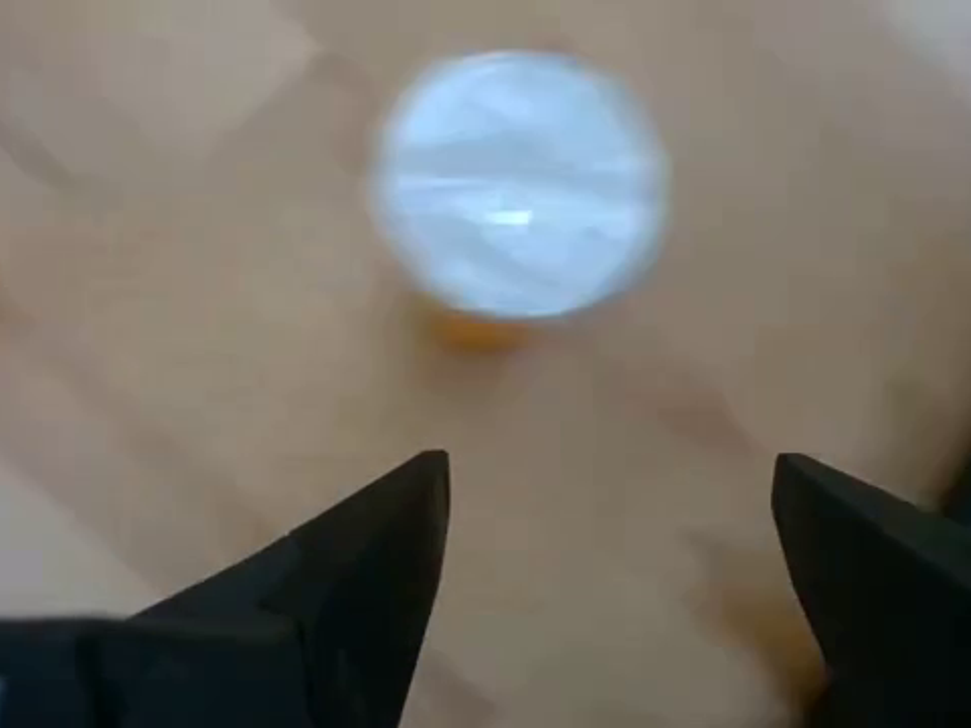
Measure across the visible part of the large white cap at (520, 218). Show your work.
Real span: about 4.3 cm
Edge pixels: (520, 53), (520, 318)
Span in pixels = 318 - 53 = 265 px
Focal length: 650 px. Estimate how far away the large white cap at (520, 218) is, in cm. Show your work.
Depth = focal length * real span / span in pixels = 650 * 4.3 / 265 = 10.5 cm
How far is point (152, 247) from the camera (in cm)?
14.8
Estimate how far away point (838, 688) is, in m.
0.173
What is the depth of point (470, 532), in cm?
15.8
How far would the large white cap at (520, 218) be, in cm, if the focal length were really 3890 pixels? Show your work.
Depth = focal length * real span / span in pixels = 3890 * 4.3 / 265 = 63.1 cm
